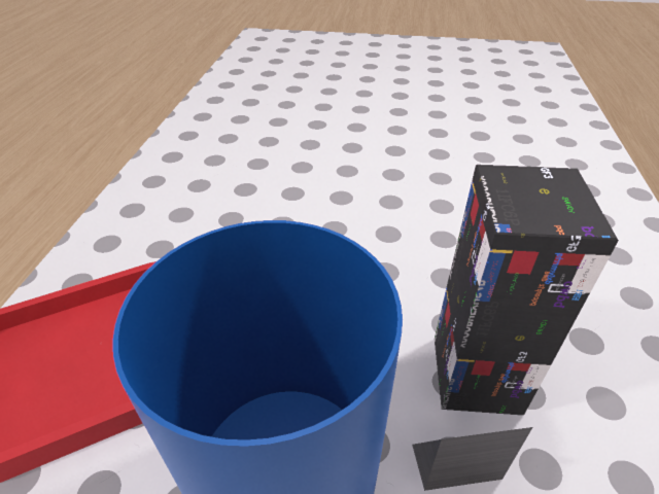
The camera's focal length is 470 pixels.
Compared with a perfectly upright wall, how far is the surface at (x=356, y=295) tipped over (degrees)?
Roughly 0°.
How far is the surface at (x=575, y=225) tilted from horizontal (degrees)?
Roughly 0°.
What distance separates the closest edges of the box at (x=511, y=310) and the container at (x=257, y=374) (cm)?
Roughly 5.7 cm.
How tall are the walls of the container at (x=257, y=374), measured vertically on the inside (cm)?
Roughly 15.2 cm.
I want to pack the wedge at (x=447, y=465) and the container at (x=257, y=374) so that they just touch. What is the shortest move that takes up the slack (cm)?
Roughly 2.7 cm.
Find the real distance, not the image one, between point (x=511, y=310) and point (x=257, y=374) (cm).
Roughly 16.4 cm.
